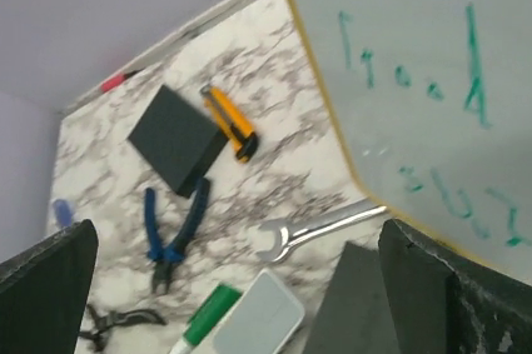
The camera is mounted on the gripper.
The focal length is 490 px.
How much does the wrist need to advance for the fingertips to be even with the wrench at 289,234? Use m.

0.197 meters

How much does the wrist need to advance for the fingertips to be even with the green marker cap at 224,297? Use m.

0.044 meters

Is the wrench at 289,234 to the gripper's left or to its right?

right

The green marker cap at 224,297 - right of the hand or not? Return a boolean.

false

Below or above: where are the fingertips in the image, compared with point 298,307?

above

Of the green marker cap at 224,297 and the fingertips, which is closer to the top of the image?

the fingertips

